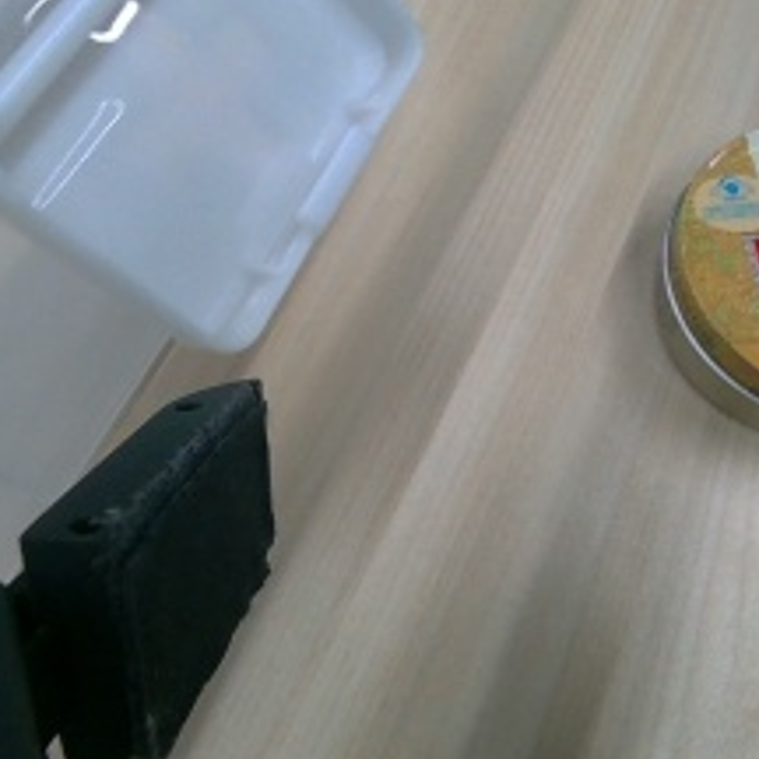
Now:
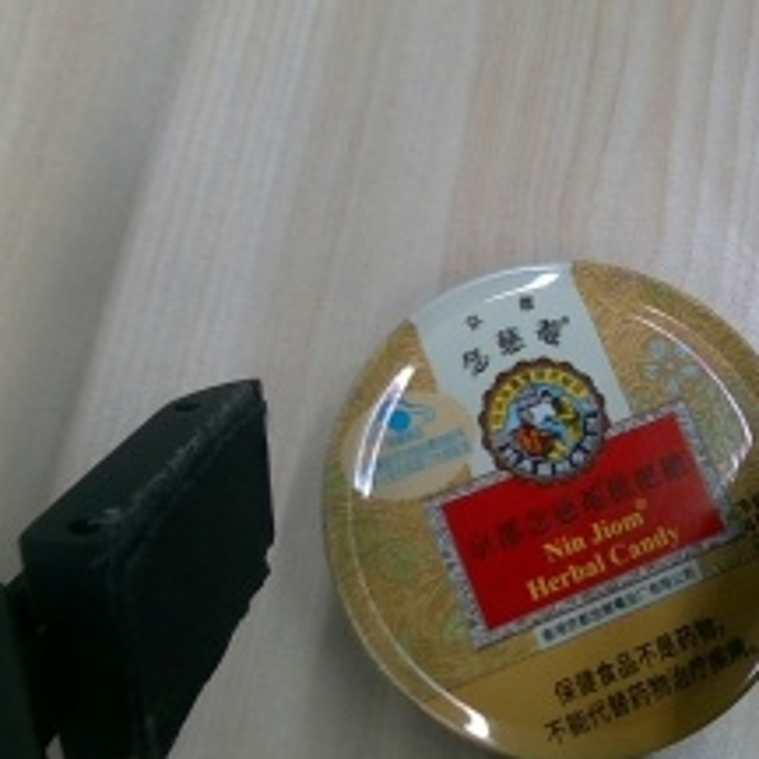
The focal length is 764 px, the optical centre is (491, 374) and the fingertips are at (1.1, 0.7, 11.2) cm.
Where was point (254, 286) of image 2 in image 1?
[611, 132]
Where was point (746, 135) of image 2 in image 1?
out of view
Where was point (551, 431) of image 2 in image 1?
out of view
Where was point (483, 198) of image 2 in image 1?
out of view
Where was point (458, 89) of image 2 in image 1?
[758, 52]
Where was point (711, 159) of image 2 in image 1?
out of view
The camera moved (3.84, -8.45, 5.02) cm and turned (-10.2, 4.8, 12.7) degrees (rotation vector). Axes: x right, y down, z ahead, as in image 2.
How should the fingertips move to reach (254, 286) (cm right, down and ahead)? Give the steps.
In image 1: (611, 132)
Lens distortion: small
Without the rotation = (611, 132) rotated by (10.2, -4.8, -12.7) degrees = (478, -40)
Disparity in y = -40 − 286 = -326 px
Pixels from centre = -40 − 374 = -414 px
Depth = (focal length × move down − pixels from centre × move ahead) ÷ disparity = (764 × (-8.45) − (-414) × 5.02) ÷ (-326) = (-6455.8 − (-2078.28)) ÷ (-326) = -4377.52 ÷ (-326) = 13.4 cm
Right of the camera = (x − centre x) × depth ÷ focal length = (254 − 491) × 13.4 ÷ 764 = -4.2 cm
Down from the camera = (y − centre y) × depth ÷ focal length = (286 − 374) × 13.4 ÷ 764 = -1.5 cm
From the fingertips = (right, down, depth) − fingertips = (-4.2, -1.5, 13.4) − (1.1, 0.7, 11.2) = (-5.3, -2.2, 2.2) cm
Is that point where the fingertips would close? no
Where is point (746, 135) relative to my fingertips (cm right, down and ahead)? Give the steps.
In image 1: out of view, so can't triangulate
Depth ≈ 14.9 cm
Right of the camera = (x − centre x) × depth ÷ focal length = (746 − 491) × 14.9 ÷ 764 = 5.0 cm
Down from the camera = (y − centre y) × depth ÷ focal length = (135 − 374) × 14.9 ÷ 764 = -4.7 cm
From the fingertips = (right, down, depth) − fingertips = (5.0, -4.7, 14.9) − (1.1, 0.7, 11.2) = (3.9, -5.4, 3.7) cm
Is that point where the fingertips would close? no
